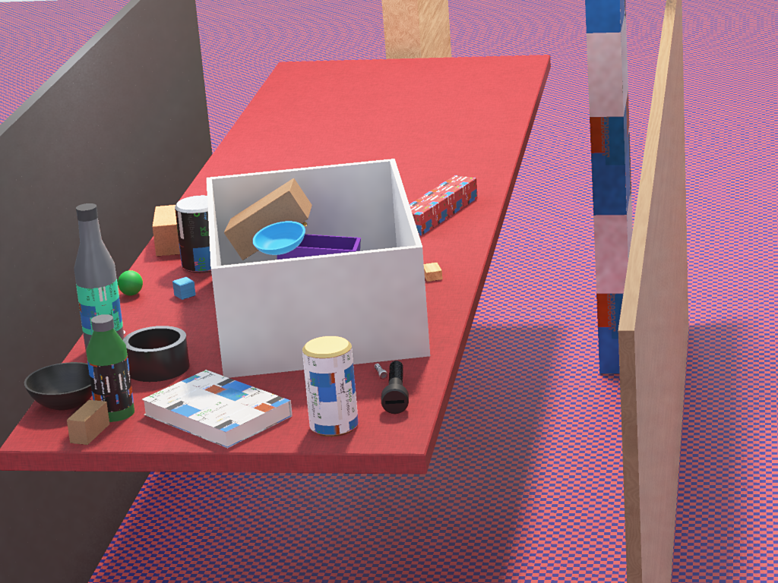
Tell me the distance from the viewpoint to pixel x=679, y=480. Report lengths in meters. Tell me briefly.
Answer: Estimated at 3.97 metres.
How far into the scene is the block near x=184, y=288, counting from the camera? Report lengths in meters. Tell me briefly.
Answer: 3.30 metres from the camera.
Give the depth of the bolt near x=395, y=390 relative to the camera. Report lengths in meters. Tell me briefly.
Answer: It's about 2.85 metres away.
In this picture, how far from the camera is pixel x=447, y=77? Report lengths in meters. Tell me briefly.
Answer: 4.33 metres from the camera.
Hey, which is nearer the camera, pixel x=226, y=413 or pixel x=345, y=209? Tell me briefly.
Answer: Pixel x=226, y=413, it seems.
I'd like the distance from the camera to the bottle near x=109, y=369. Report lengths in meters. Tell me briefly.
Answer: The depth is 2.88 metres.
